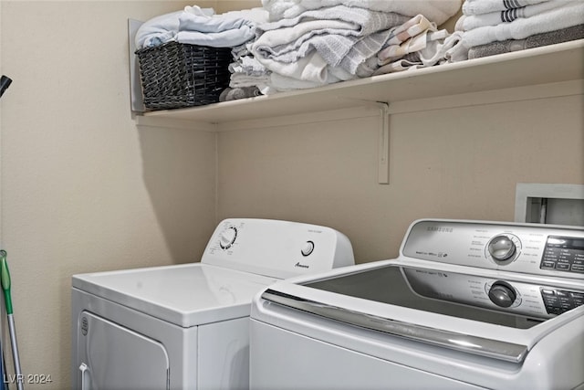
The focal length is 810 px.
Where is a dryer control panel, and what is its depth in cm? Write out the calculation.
Pixel: (277, 247)
Opposite edges: (208, 244), (352, 251)
Apparent span = √((352 - 208)² + (251 - 244)²) = 144 px
True span ≈ 52.8 cm
Distance from the camera = focal length · true span / apparent span = 810 · 52.8 / 144 = 297.0 cm
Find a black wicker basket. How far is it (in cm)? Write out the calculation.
Pixel: (182, 75)
Opposite edges: (141, 79), (228, 69)
Apparent span = √((228 - 141)² + (79 - 69)²) = 88 px
True span ≈ 32.6 cm
Distance from the camera = focal length · true span / apparent span = 810 · 32.6 / 88 = 300.1 cm
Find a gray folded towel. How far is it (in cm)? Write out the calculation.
Pixel: (238, 93)
Opposite edges: (219, 96), (258, 90)
Apparent span = √((258 - 219)² + (96 - 90)²) = 39 px
True span ≈ 14.4 cm
Distance from the camera = focal length · true span / apparent span = 810 · 14.4 / 39 = 299.1 cm
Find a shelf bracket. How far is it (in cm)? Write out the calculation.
Pixel: (380, 139)
Opposite edges: (375, 101), (388, 184)
Apparent span = √((388 - 375)² + (184 - 101)²) = 84 px
True span ≈ 30.1 cm
Distance from the camera = focal length · true span / apparent span = 810 · 30.1 / 84 = 290.2 cm
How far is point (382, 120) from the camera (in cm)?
293.2
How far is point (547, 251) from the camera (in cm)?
236.7
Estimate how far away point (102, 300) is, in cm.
279.3
